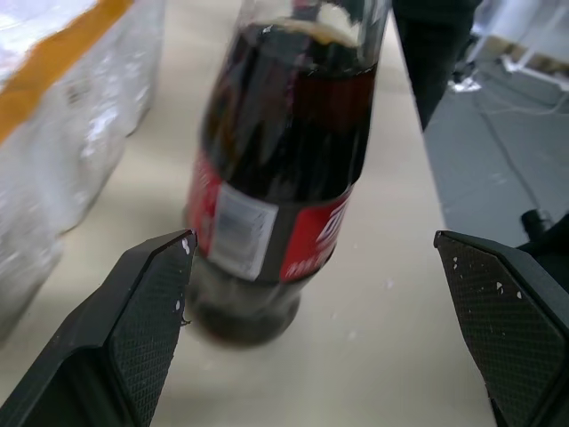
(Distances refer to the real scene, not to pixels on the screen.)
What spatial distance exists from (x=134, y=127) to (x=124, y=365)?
21.2cm

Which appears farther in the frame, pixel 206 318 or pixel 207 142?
pixel 206 318

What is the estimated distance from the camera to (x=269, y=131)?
0.313 ft

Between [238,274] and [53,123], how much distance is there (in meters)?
0.101

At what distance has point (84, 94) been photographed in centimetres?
16.1

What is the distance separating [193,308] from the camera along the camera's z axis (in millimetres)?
169

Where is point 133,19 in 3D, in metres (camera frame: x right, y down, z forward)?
(-0.082, -0.105, 0.186)

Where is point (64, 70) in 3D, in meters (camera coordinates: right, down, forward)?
(-0.087, -0.057, 0.136)

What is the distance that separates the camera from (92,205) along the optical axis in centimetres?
20.0

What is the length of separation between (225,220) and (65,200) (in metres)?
0.108

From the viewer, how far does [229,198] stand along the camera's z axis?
0.107m

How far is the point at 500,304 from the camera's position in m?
0.074

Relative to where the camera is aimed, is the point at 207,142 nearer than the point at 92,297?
No

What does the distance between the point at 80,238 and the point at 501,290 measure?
0.628ft

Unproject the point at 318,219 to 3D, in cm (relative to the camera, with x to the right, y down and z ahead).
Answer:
(1.0, 0.1, 11.1)

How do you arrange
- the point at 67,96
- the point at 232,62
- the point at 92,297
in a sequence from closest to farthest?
the point at 92,297, the point at 232,62, the point at 67,96

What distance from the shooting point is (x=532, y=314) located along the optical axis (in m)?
0.064

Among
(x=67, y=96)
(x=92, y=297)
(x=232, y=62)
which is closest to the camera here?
(x=92, y=297)

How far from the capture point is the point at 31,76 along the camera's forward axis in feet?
0.392

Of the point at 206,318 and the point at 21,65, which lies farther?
the point at 206,318

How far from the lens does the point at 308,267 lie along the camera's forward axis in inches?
4.96

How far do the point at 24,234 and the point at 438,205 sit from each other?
26.4 centimetres

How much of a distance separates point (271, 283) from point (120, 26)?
0.493ft
